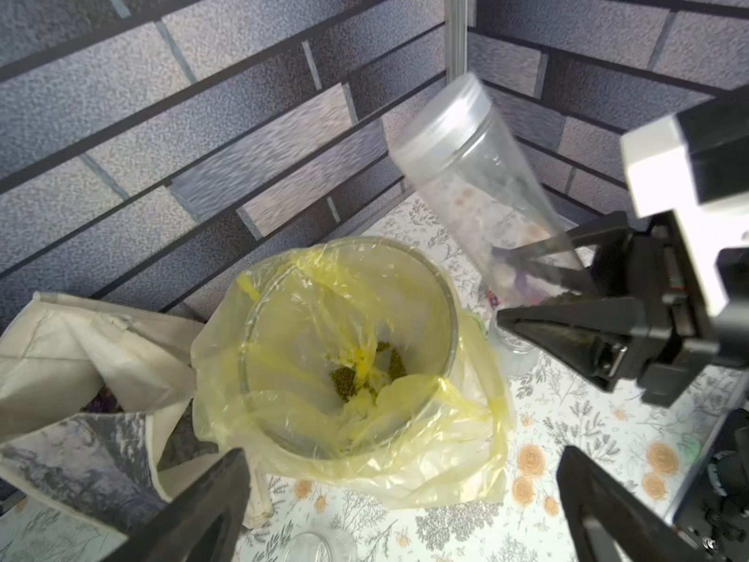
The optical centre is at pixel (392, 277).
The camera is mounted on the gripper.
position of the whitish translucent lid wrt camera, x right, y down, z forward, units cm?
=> (2.1, -6.6, 14.4)
